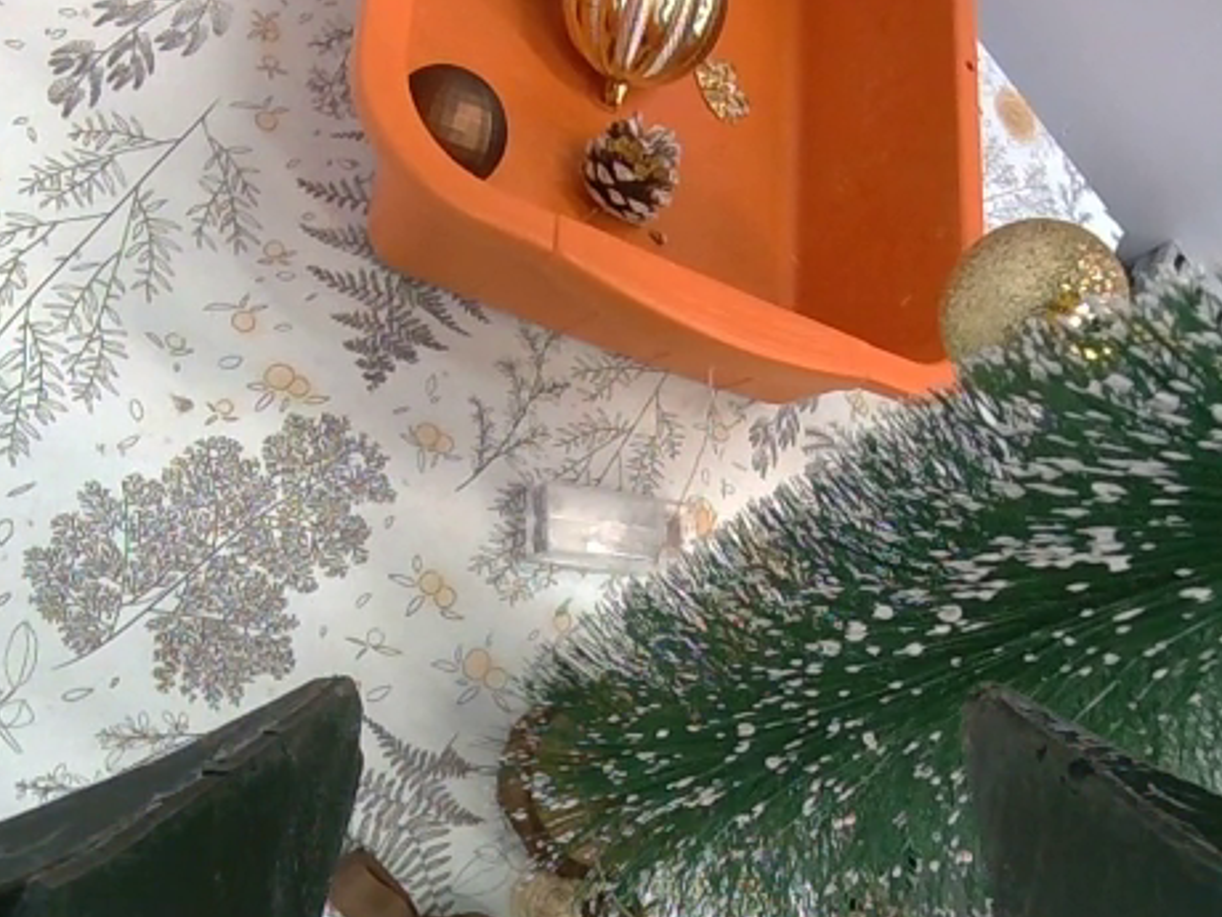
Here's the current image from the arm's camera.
Query: What vertical direction in the picture is the tree from the gold ball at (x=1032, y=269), up or down? Return JSON.
Result: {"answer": "down"}
Query: How must the pine cone at (x=630, y=166) translate in the camera frame (left/right, up/down, forward/back) to arrive where the gold ball at (x=1032, y=269) is? I need it in mm. Positive means right and down and forward. Return JSON.
Result: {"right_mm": 89, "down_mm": 116, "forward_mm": -243}
Query: hey, in this photo is the pine cone on the left or right side of the orange tray at (x=819, y=224)? Return JSON.
Result: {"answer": "left"}
Query: To head to the tree, should the orange tray at (x=819, y=224) move down or up in the image? Return JSON.
Result: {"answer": "down"}
Query: Does the pine cone have a width larger than 18 millimeters? Return JSON.
Result: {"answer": true}
Query: To place the tree at the pine cone, which direction across the image would it travel, left or right? Return JSON.
Result: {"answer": "left"}
